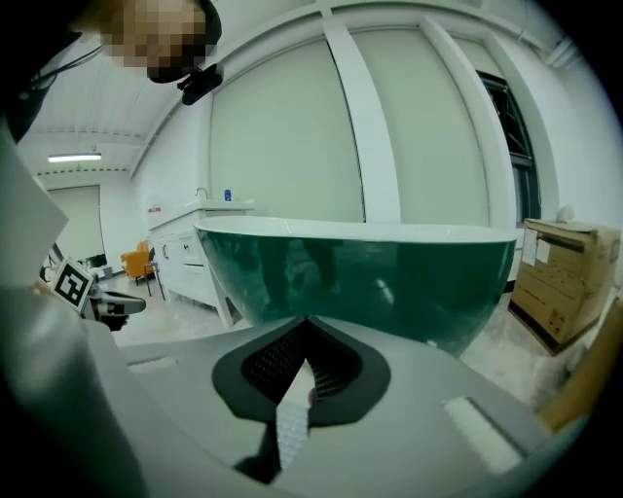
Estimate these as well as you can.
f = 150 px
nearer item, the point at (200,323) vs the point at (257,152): The point at (200,323)
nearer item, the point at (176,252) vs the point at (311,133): The point at (176,252)
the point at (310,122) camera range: 96.6 cm
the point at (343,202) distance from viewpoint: 102.8 cm
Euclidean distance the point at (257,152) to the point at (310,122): 52.7 cm
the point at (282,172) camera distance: 111.9 cm
